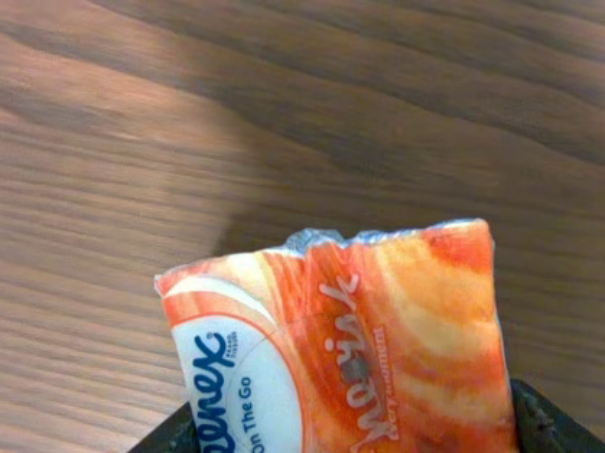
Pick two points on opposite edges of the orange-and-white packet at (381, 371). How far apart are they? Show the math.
Actual size ≈ 5.3 cm
Edge pixels: (189, 398), (502, 355)
Size in the image = sqrt((502 - 189)^2 + (398 - 355)^2) = 316 px
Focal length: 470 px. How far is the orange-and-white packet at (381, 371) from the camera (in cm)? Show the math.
Depth = focal length * actual size / size in the image = 470 * 5.3 / 316 = 7.9 cm
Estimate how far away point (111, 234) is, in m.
0.119
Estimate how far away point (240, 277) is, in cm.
7.9
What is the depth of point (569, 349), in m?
0.113
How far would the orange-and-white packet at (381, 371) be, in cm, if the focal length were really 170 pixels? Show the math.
Depth = focal length * actual size / size in the image = 170 * 5.3 / 316 = 2.9 cm
